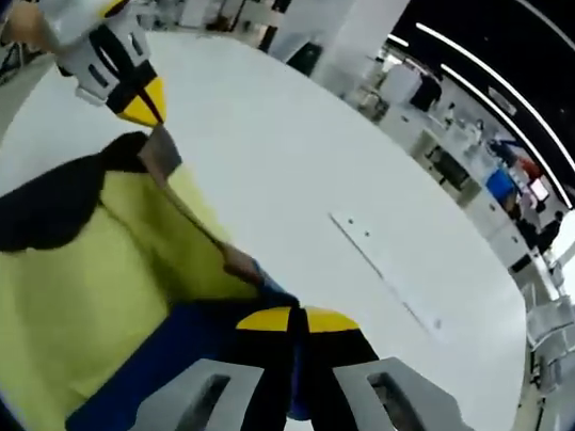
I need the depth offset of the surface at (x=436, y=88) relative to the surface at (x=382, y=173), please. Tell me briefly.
Around 225.5 cm, I think.
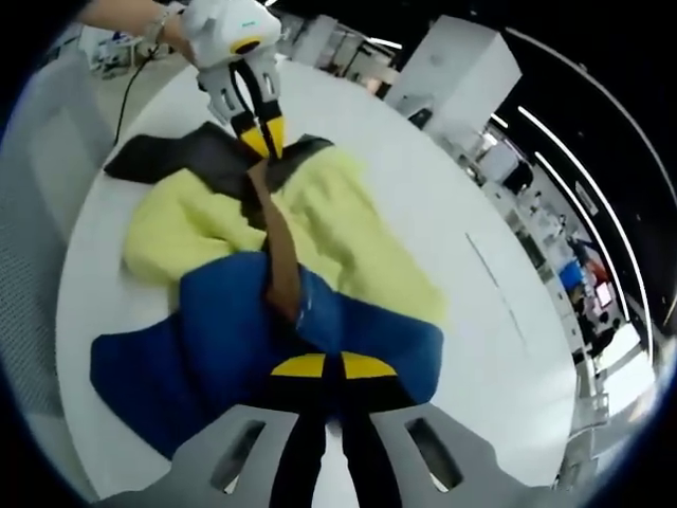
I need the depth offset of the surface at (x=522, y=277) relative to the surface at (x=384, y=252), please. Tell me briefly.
Around 28.9 cm, I think.
